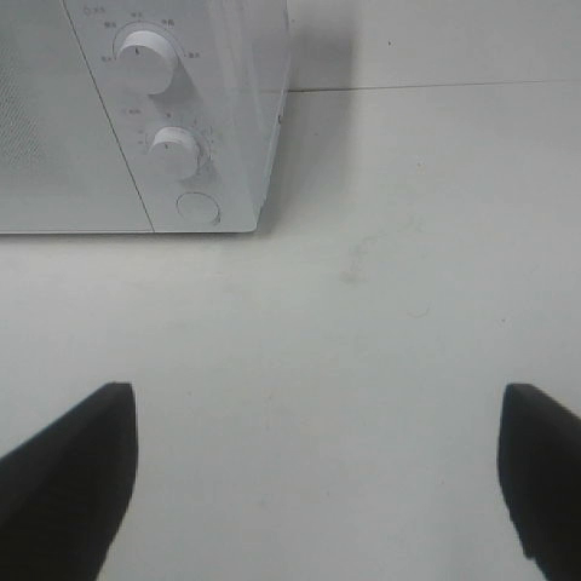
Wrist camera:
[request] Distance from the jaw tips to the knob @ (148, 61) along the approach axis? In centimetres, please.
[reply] 31.7 centimetres or so.
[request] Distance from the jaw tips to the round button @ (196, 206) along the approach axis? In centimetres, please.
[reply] 39.5 centimetres or so.
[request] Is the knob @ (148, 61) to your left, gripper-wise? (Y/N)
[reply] Y
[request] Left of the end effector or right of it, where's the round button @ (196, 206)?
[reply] Left, no doubt.
